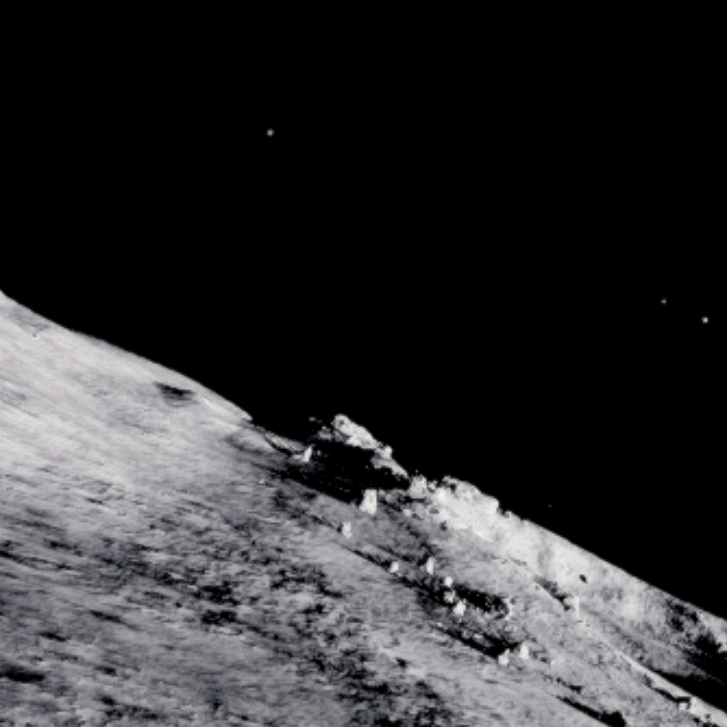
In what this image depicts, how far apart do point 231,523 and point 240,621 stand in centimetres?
2553

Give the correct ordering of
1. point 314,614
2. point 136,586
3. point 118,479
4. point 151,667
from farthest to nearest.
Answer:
1. point 118,479
2. point 314,614
3. point 136,586
4. point 151,667

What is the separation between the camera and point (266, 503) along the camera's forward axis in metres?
65.8

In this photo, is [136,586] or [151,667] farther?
[136,586]

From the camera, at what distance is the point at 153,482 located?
46.9 metres

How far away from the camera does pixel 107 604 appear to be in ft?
46.4

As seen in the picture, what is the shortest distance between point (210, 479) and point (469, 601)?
86.7ft

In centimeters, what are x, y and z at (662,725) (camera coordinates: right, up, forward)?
(2072, -2581, 4948)

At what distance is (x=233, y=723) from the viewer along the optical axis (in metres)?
10.2

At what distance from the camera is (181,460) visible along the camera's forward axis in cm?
6842

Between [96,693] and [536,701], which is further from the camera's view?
[536,701]

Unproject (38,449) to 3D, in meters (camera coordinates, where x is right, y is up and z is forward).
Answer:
(-17.12, -4.61, 34.17)

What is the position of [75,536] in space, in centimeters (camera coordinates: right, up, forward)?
(-950, -577, 2121)

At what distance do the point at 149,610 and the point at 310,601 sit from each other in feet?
55.8

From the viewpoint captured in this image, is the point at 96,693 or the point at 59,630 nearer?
the point at 96,693

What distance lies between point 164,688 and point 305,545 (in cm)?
4479

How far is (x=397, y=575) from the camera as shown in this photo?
59.6m

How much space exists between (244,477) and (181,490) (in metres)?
24.5

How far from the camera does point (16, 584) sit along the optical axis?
11.7 m

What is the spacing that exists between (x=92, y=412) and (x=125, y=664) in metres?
59.8

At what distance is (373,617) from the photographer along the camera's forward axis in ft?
118

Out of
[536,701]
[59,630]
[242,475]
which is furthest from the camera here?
[242,475]

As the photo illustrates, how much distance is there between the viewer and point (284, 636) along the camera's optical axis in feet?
72.4
